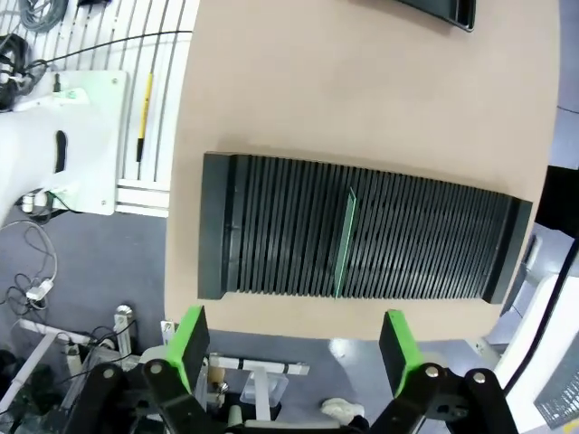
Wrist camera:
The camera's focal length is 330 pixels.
Of the two, the point at (251, 135) and the point at (309, 377), which is closest to the camera?
The point at (251, 135)
Less than 200 millimetres between the lens and the point at (198, 140)?
No
How far does the point at (431, 96) lie from the point of view of this shot, in millimetres?
389 millimetres
How far is it from the point at (198, 140) over to the point at (287, 166), in millimetres?
114 millimetres
What's the z-distance of the point at (86, 258) from the camera, in millimetres?
1283 millimetres
